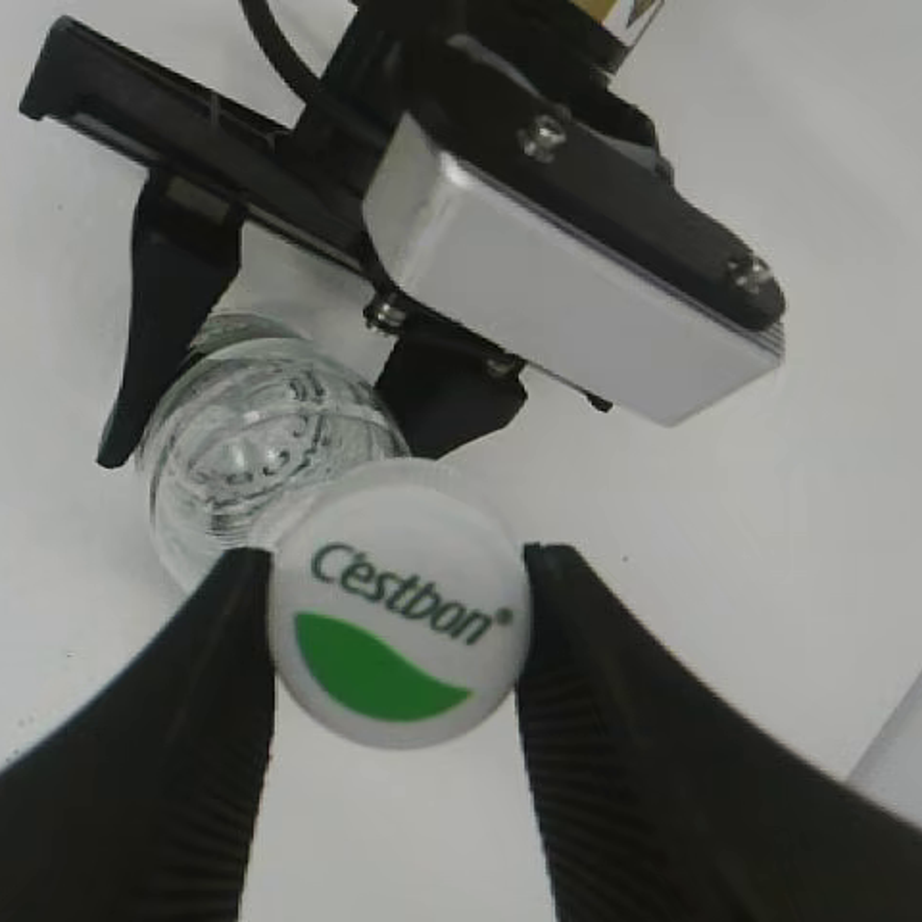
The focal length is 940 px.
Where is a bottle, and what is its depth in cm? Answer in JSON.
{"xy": [262, 421], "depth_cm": 21.4}
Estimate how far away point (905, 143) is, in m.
0.40
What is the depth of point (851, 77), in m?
0.39
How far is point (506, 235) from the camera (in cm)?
14.1
